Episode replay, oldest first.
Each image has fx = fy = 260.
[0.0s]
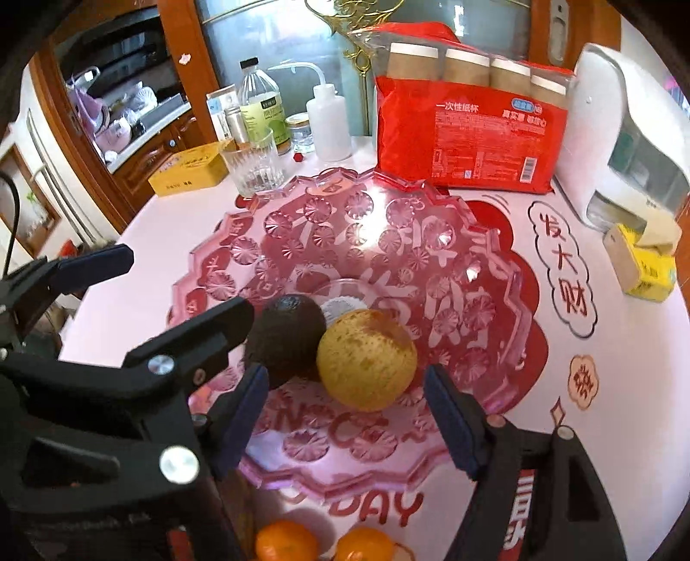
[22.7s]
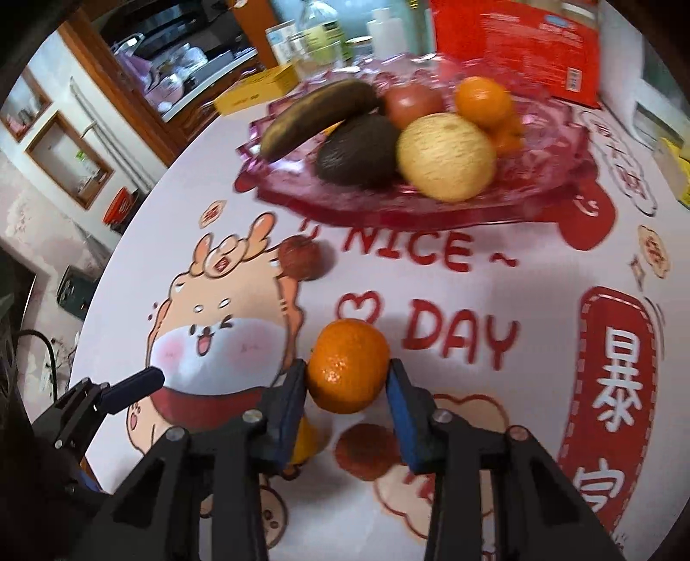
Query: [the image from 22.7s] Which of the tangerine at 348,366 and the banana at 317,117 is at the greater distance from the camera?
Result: The banana.
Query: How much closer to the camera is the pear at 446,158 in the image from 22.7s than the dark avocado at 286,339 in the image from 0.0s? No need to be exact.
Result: 2 inches.
